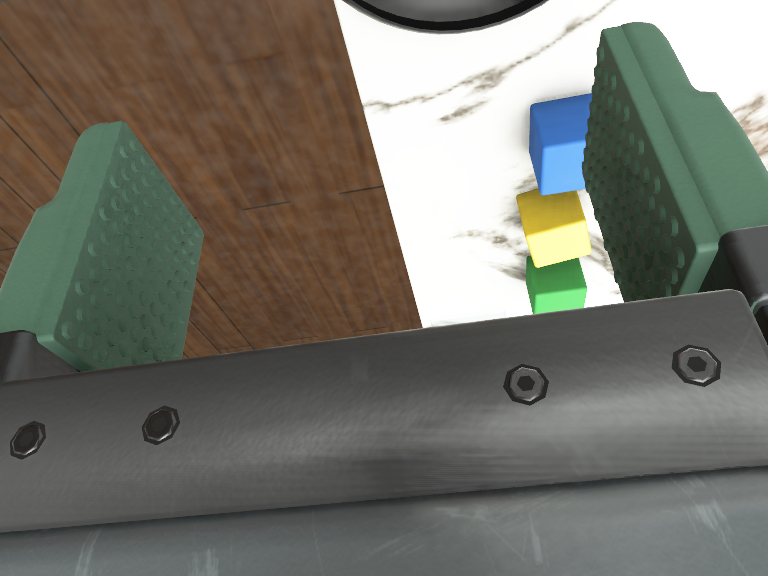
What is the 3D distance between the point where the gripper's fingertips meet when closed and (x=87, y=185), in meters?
0.06

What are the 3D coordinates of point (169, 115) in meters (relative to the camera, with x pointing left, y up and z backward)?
(0.506, 0.407, -1.352)

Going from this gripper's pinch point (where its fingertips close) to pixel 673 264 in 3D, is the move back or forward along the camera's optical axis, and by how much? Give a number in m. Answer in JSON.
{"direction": "back", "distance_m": 0.042}

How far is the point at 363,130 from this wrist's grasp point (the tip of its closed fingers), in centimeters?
133.6

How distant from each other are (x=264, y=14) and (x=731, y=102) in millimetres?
1063

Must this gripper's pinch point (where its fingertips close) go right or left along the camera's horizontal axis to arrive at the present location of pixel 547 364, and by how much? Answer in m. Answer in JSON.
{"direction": "right", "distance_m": 0.022}

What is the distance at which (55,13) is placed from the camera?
1.14 meters

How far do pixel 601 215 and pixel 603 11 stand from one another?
17.3 centimetres

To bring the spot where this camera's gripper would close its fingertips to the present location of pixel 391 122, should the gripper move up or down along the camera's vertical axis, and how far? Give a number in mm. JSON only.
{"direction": "up", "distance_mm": 54}

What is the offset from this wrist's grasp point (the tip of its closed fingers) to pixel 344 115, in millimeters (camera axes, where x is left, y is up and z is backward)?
(91, 382, -1247)

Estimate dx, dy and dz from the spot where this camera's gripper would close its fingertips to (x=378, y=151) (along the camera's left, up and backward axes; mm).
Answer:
(0, 43, -185)

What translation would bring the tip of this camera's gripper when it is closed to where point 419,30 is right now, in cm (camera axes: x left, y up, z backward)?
(-1.8, 7.6, -11.2)

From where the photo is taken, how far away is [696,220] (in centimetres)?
7.9

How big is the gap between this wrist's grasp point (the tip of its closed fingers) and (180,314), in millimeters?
57

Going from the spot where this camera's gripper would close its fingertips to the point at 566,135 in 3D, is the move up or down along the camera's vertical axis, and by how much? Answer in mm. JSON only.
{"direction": "up", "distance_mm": 41}

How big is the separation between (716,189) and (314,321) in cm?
210.3

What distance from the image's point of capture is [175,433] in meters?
0.07

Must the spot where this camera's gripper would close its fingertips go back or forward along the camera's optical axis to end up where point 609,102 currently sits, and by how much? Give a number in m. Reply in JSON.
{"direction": "back", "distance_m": 0.023}

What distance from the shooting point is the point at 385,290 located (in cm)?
200.3

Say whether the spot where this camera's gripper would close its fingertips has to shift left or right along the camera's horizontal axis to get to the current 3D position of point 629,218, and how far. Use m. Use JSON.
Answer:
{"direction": "right", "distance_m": 0.047}
